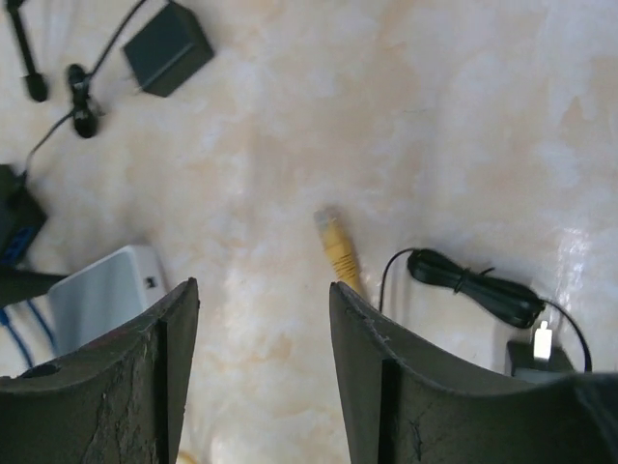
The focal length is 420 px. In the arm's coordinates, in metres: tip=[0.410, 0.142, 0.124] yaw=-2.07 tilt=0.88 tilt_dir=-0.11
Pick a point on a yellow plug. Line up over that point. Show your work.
Yellow plug: pixel (338, 246)
Spot straight below the gripper: (340, 258)
Offset right in the image ~ -0.002 m
Offset up in the image ~ 0.007 m
Image right, in the arm's axes = (cos(yaw), sin(yaw)) = (cos(-2.07), sin(-2.07)) = (-0.479, -0.878)
Image up, in the arm's axes = (-sin(yaw), cos(yaw)) = (0.878, -0.479)
Move = offset right * image right + offset up * image up = -0.002 * (-0.479, -0.878) + 0.007 * (0.878, -0.479) = (0.007, -0.002) m
New position = tip + move = (0.410, 0.142) + (0.007, -0.002) = (0.417, 0.140) m
Length of the move = sqrt(0.007**2 + (-0.002)**2) = 0.007 m
Lined up already (within 0.02 m)? 0.007 < 0.02, so yes
